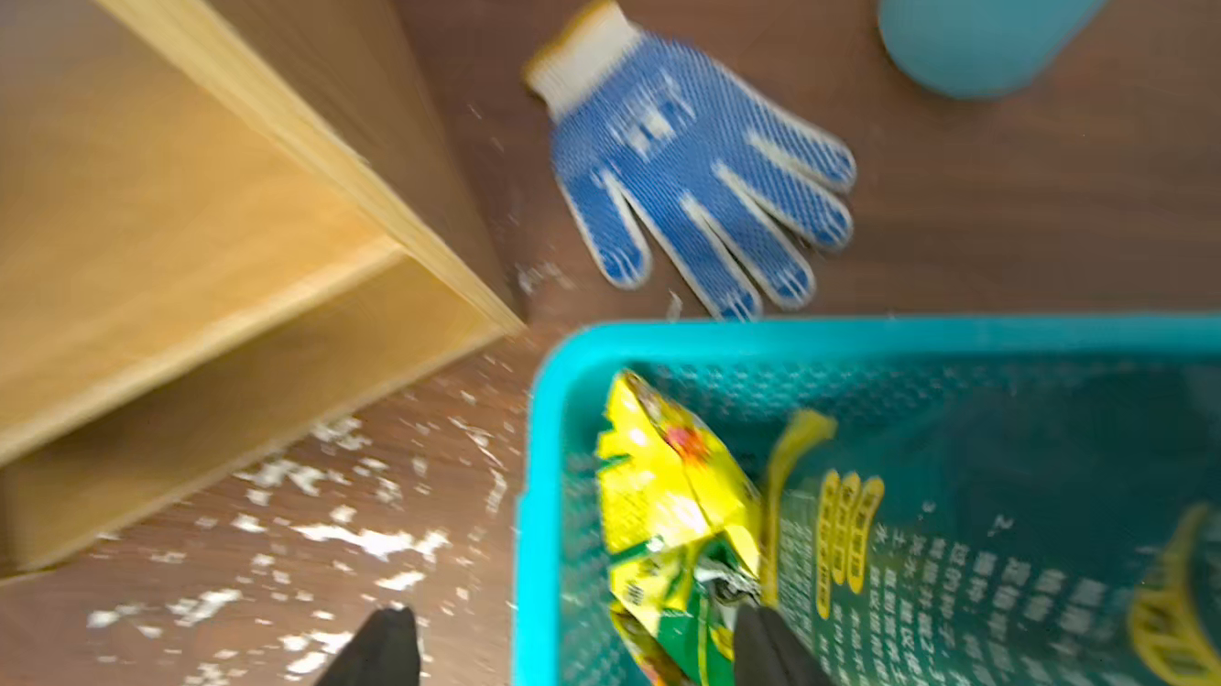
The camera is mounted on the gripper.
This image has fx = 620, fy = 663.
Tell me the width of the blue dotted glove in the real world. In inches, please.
5.6

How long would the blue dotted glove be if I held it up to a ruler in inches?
7.8

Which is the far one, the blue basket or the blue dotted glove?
blue dotted glove

